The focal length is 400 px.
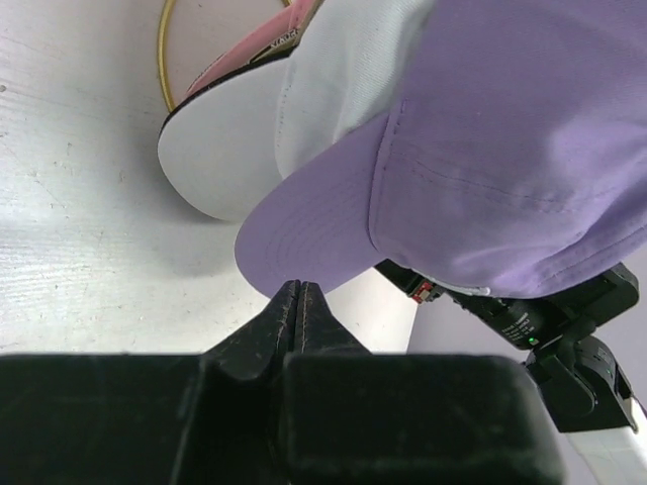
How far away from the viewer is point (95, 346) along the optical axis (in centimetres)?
25.0

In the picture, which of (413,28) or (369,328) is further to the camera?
(369,328)

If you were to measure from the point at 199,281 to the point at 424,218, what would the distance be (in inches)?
8.02

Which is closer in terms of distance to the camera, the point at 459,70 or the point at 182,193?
the point at 459,70

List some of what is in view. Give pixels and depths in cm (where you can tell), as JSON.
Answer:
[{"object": "pink cap", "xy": [239, 61], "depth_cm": 18.1}, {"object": "white cap", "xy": [228, 153], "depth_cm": 21.0}, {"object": "purple cap", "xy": [485, 153], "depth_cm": 13.2}, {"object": "gold wire stand", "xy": [164, 45]}]

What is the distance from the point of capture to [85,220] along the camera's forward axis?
0.23 metres

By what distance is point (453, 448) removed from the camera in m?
0.03

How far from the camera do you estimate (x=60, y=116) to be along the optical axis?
203 mm

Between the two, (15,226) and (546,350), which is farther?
(546,350)

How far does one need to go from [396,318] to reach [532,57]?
0.61 meters

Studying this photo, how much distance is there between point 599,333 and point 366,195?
0.69 meters

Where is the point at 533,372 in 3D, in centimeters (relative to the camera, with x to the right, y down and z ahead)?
(19.6, 11.3, 35.4)

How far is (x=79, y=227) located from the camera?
0.22 metres

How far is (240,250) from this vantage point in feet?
0.65

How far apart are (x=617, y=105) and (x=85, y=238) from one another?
251 mm

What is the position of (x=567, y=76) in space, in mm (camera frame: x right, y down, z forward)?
(71, -48, 111)

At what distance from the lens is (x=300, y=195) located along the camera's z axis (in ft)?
0.56

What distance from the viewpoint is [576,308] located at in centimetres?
34.0
